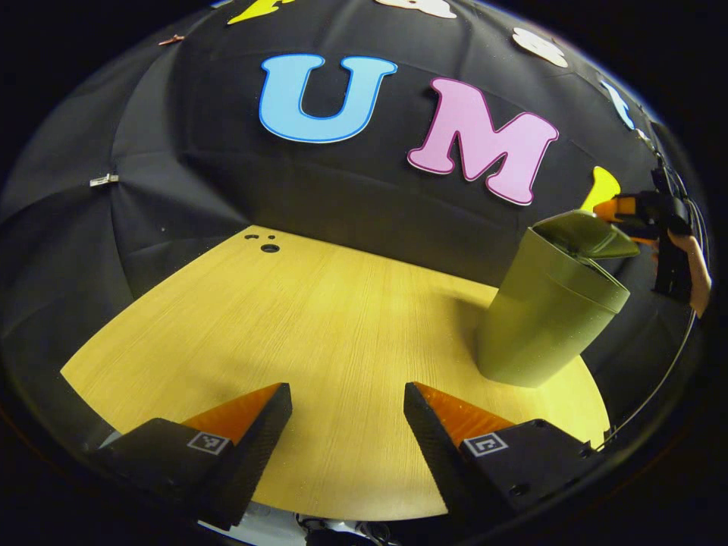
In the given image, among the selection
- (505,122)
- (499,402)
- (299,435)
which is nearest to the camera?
(299,435)

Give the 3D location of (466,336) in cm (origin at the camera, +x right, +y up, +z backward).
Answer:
(23.5, -16.0, -49.9)

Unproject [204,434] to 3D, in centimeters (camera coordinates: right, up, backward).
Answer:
(-6.5, -7.7, -6.3)

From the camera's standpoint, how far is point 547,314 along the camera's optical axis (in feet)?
0.983

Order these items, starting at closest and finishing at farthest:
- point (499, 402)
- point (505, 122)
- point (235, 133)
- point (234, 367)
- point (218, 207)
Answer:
1. point (234, 367)
2. point (499, 402)
3. point (505, 122)
4. point (235, 133)
5. point (218, 207)

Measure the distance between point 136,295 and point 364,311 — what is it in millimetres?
734

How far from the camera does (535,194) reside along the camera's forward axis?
20.07 inches

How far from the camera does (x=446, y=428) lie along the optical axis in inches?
3.55

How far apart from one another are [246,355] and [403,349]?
27.5 cm

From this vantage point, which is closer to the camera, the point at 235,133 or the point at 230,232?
the point at 235,133

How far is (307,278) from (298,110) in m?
0.476

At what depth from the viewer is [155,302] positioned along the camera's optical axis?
0.344 m

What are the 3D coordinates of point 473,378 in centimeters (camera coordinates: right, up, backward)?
(21.1, -22.2, -38.5)

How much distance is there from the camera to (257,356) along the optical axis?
0.330m

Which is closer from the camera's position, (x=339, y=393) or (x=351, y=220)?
(x=339, y=393)

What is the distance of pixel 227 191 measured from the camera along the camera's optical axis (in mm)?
610

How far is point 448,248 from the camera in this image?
2.185ft

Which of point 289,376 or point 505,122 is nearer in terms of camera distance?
point 289,376

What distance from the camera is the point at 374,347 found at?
411mm

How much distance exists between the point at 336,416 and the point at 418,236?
54.4cm

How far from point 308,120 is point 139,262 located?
0.691 m

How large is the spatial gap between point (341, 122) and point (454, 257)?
516mm

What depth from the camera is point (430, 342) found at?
1.495 feet
